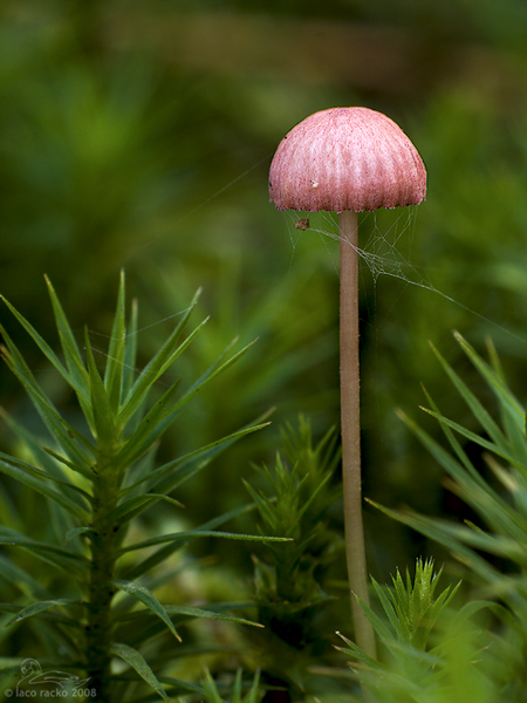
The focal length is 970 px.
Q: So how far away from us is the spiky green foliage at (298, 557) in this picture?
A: 9.2 cm.
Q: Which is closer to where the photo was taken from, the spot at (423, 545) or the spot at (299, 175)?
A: The spot at (299, 175).
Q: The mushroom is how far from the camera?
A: 8.6 cm.
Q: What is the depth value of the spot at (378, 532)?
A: 11.8 cm.
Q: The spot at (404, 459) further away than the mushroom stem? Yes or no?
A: Yes.
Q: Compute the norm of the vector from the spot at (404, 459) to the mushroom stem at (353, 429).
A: 3.9 cm.
